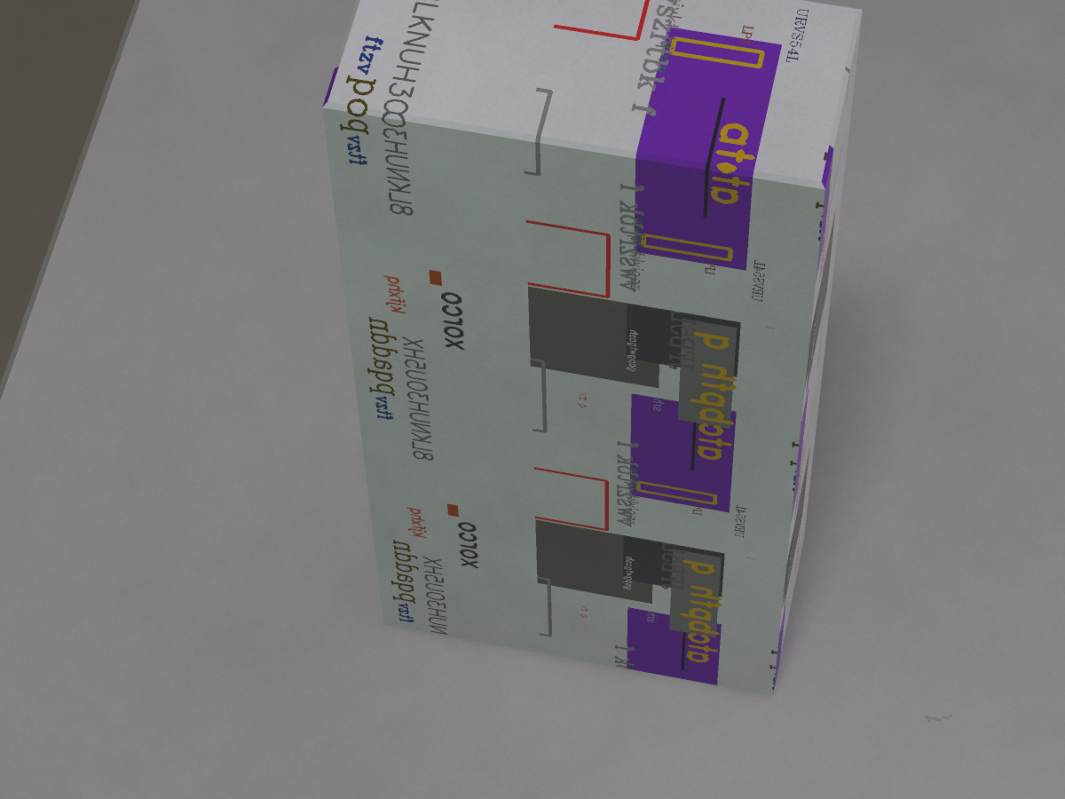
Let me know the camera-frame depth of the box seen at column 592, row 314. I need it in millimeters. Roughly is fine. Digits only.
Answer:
542
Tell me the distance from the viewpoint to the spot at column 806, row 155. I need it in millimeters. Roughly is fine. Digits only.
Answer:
501
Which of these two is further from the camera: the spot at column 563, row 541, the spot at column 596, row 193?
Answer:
spot at column 563, row 541
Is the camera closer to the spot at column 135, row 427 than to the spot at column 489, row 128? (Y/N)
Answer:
N
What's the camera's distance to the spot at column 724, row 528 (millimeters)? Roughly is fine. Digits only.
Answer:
593
